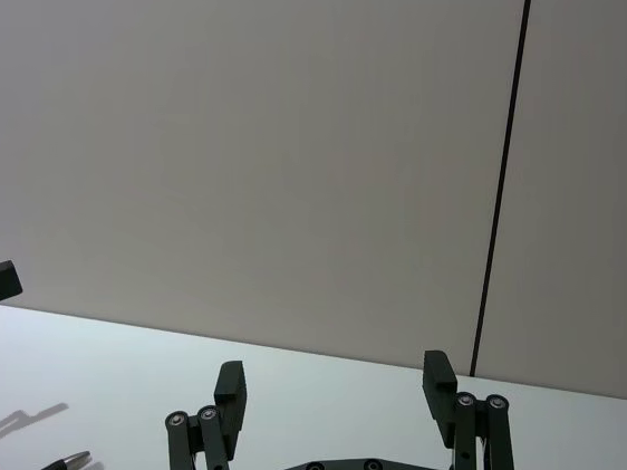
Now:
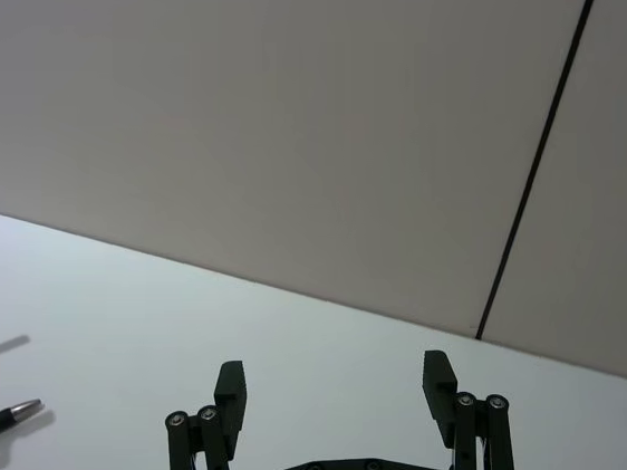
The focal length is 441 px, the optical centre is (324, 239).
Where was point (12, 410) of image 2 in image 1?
[65, 461]
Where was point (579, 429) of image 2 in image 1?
[570, 440]
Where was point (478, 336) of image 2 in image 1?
[471, 374]
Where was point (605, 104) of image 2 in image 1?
[536, 170]
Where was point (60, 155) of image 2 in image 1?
[96, 245]
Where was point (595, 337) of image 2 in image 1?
[567, 361]
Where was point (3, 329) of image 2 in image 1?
[41, 401]
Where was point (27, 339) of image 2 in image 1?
[65, 406]
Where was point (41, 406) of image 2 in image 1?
[90, 459]
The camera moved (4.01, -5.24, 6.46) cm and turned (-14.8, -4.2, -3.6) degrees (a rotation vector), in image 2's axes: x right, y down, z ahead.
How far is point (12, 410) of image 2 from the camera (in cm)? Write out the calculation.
Match in image 1: (65, 461)
Lens distortion: small
Corrected for the turn = (65, 461) rotated by (14.8, 4.2, 3.6) degrees = (117, 313)
Shift in x = 117 − 12 = 105 px
Pixels from centre = 117 − 324 = -207 px
Depth = (focal length × move right − pixels from centre × move ahead) / shift = (441 × 4.01 − (-207) × 6.46) / 105 = (1768.41 − (-1337.22)) / 105 = 3105.63 / 105 = 29.6 cm
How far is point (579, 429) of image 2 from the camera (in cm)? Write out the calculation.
Match in image 1: (570, 440)
Lens distortion: small
Corrected for the turn = (570, 440) rotated by (14.8, 4.2, 3.6) degrees = (582, 335)
Shift in y = 335 − 429 = -94 px
Pixels from centre = 335 − 239 = 96 px
Depth = (focal length × move down − pixels from centre × move ahead) / shift = (441 × (-5.24) − 96 × 6.46) / (-94) = (-2310.84 − 620.16) / (-94) = -2931 / (-94) = 31.2 cm
